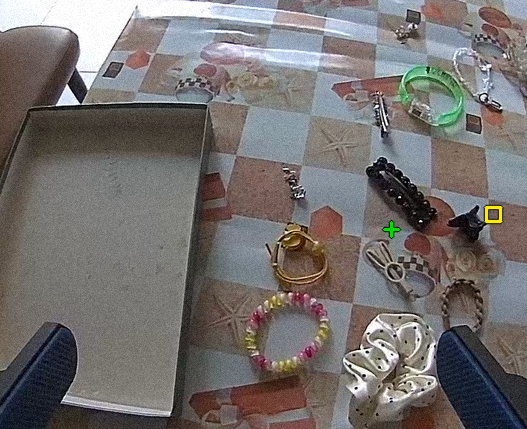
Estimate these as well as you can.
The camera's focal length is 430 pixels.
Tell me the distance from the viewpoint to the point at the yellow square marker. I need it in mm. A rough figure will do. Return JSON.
{"value_mm": 399}

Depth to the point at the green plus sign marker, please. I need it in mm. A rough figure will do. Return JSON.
{"value_mm": 396}

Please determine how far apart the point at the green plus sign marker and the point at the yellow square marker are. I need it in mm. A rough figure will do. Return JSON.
{"value_mm": 116}

